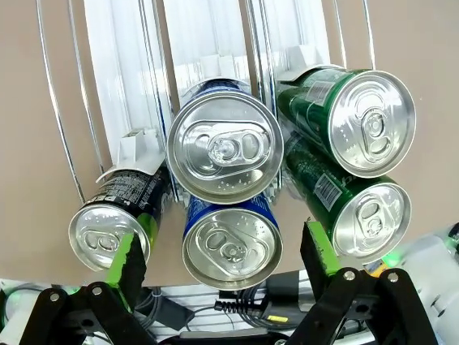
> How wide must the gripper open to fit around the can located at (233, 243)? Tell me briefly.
Somewhere near 5.0 cm.
